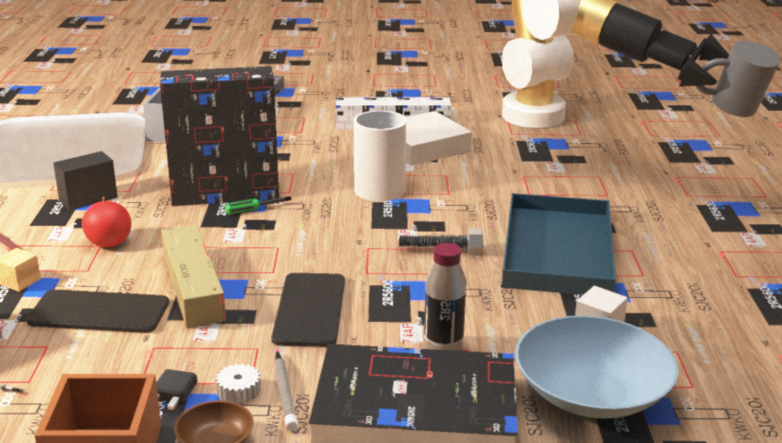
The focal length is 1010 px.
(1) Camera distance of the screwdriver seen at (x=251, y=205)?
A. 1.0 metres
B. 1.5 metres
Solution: B.
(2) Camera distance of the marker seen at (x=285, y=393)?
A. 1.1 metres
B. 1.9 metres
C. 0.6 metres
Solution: A.
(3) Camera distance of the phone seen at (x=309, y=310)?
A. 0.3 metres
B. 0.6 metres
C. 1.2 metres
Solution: C.
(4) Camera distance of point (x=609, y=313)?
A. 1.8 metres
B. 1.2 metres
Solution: B.
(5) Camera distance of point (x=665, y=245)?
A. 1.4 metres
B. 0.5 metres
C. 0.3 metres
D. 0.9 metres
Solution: A.
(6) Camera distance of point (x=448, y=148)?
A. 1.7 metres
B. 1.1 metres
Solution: A.
